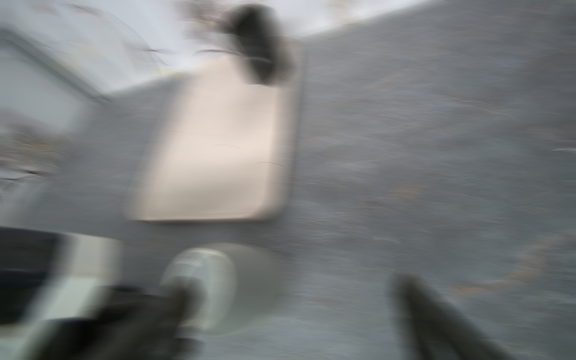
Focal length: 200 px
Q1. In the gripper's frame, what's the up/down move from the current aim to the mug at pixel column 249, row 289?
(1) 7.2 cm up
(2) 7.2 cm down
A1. 2

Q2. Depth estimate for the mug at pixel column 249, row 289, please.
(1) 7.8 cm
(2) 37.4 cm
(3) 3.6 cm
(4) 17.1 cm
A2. 4

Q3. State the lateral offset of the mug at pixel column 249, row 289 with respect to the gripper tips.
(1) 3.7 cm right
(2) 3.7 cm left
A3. 2

